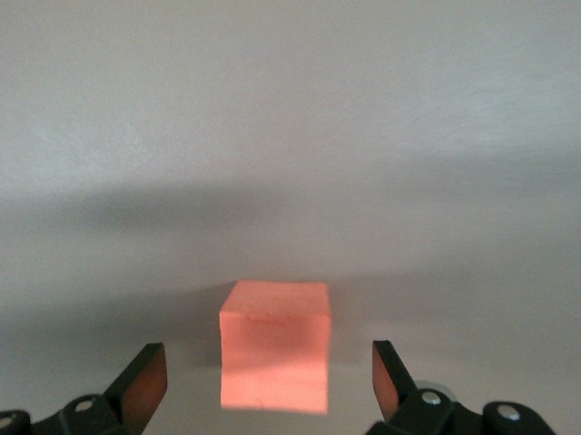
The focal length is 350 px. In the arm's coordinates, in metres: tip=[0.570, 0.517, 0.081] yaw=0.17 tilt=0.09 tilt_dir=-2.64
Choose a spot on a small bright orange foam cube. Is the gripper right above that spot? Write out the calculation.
Small bright orange foam cube: at (275, 346)
Going straight down, the gripper lands at: (275, 324)
Error right in the image ≈ 0.000 m
Error up in the image ≈ -0.012 m
Image right, in the arm's axes = (cos(yaw), sin(yaw)) = (cos(0.17), sin(0.17)) = (0.986, 0.169)
Image up, in the arm's axes = (-sin(yaw), cos(yaw)) = (-0.169, 0.986)
Move = error right * image right + error up * image up = 0.000 * (0.986, 0.169) + (-0.012) * (-0.169, 0.986) = (0.002, -0.012) m
Goal = tip + move = (0.570, 0.517) + (0.002, -0.012) = (0.572, 0.505) m
Distance to move = sqrt(0.002^2 + (-0.012)^2) = 0.012 m
Lined up (within 0.02 m)? 0.012 < 0.02, so yes
